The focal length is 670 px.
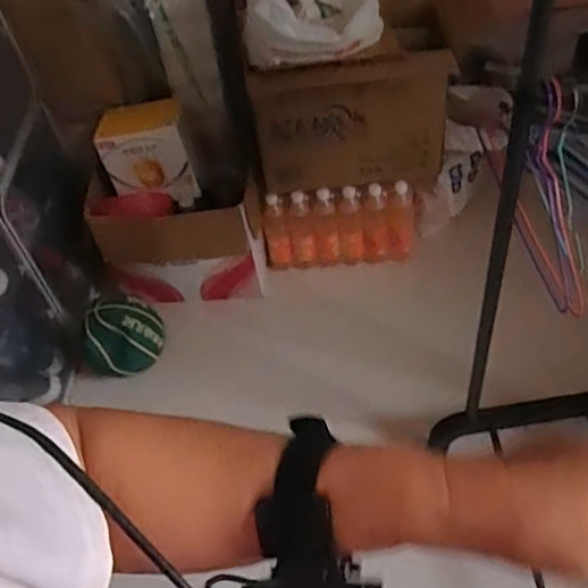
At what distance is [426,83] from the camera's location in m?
1.520

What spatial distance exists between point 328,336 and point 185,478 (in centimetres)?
160.2

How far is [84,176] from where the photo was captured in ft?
5.870

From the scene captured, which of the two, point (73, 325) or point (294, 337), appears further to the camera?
point (294, 337)

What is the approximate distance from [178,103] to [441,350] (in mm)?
954

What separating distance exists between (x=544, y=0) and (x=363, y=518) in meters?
0.684

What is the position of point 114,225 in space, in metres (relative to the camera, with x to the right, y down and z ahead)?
(-0.427, -0.158, 1.668)

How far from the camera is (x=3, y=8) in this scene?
1.587 meters

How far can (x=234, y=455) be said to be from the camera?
31.8 centimetres

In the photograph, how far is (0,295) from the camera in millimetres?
1557

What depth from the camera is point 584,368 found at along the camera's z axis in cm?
121.7

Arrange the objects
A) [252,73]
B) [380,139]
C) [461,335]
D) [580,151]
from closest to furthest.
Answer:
[580,151] < [252,73] < [380,139] < [461,335]

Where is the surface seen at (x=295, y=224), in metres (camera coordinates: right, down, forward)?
(0.007, -0.179, 1.820)

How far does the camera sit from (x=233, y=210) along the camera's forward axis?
1635mm

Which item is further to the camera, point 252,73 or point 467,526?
point 252,73

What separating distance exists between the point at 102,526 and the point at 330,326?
5.312ft

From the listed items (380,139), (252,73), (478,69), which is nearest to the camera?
(252,73)

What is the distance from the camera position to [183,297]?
6.073 ft

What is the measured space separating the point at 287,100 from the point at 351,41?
17.7cm

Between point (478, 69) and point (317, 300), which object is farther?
point (478, 69)

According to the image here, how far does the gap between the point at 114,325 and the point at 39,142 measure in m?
0.475

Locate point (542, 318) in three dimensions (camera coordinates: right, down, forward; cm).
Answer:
(43.7, 4.4, 116.3)

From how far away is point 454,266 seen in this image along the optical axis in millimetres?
1802
